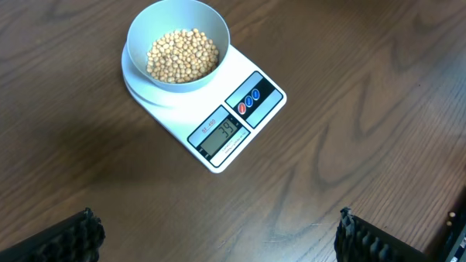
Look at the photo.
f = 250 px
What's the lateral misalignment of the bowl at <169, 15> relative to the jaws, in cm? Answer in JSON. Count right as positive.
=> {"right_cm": -6.5}
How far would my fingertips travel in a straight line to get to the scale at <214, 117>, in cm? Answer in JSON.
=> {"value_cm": 24.8}
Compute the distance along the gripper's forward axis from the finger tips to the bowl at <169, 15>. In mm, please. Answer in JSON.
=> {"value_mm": 289}
